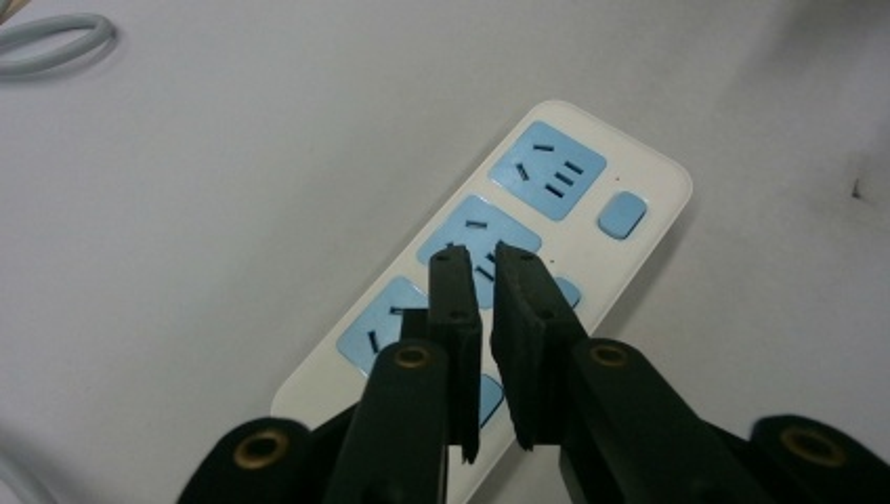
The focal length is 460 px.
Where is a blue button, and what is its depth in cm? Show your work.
Location: (622, 215)
Endpoints: (607, 204), (634, 224)
Apparent span = √((634 − 607)² + (224 − 204)²) = 34 px
Actual span ≈ 1.2 cm
Depth = focal length × actual span / apparent span = 460 × 1.2 / 34 = 16.2 cm
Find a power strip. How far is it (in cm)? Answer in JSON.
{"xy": [574, 194], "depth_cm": 17.1}
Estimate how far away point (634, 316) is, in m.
0.18
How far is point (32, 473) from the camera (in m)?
0.18
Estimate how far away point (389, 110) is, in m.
0.23
